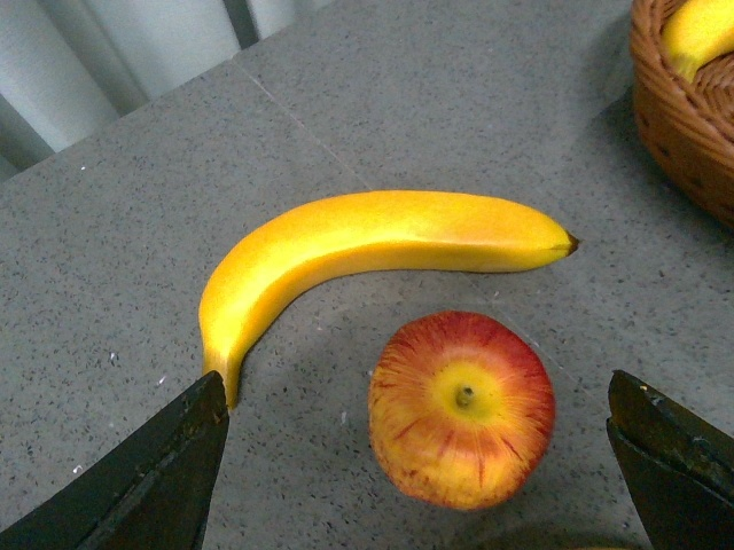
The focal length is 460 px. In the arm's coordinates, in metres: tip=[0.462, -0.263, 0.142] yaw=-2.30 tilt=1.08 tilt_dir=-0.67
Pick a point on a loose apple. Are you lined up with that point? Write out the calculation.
Loose apple: at (462, 409)
Where the gripper would land if lowered vertically: (409, 432)
Offset right in the image ~ 0.017 m
Offset up in the image ~ 0.009 m
Image right, in the arm's axes = (cos(yaw), sin(yaw)) = (cos(-2.30), sin(-2.30)) = (-0.666, -0.746)
Image up, in the arm's axes = (-sin(yaw), cos(yaw)) = (0.746, -0.666)
Move = offset right * image right + offset up * image up = 0.017 * (-0.666, -0.746) + 0.009 * (0.746, -0.666) = (-0.005, -0.019) m
New position = tip + move = (0.462, -0.263) + (-0.005, -0.019) = (0.457, -0.282) m
Length of the move = sqrt((-0.005)**2 + (-0.019)**2) = 0.01965 m
Lined up (within 0.02 m)? 0.01965 < 0.02, so yes
